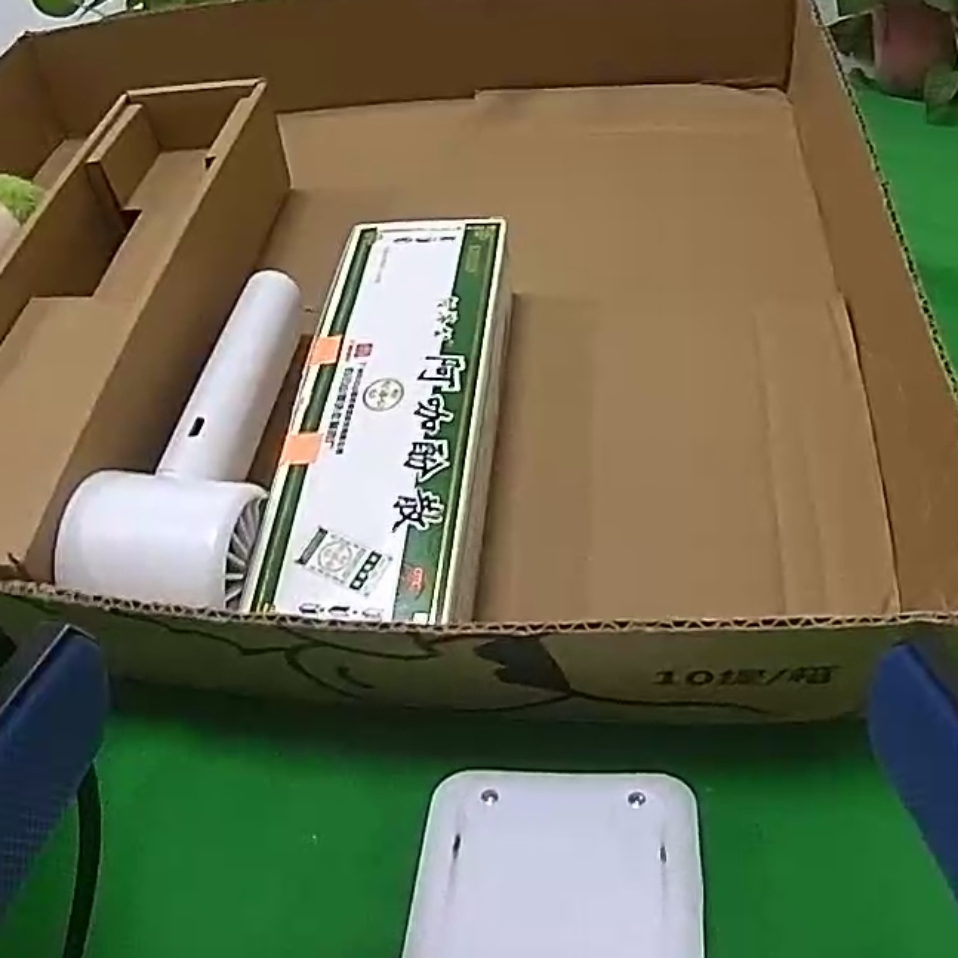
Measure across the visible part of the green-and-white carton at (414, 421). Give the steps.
Actual size: about 6.2 cm
Edge pixels: (296, 407), (492, 431)
Apparent size = sqrt((492 - 296)^2 + (431 - 407)^2) = 197 px
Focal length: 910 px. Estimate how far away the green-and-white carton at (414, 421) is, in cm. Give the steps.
Distance = focal length * actual size / apparent size = 910 * 6.2 / 197 = 28.6 cm
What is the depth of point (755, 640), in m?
0.179
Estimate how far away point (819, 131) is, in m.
0.376
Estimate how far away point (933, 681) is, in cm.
8.8
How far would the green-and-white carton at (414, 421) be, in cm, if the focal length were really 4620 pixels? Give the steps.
Distance = focal length * actual size / apparent size = 4620 * 6.2 / 197 = 145.4 cm
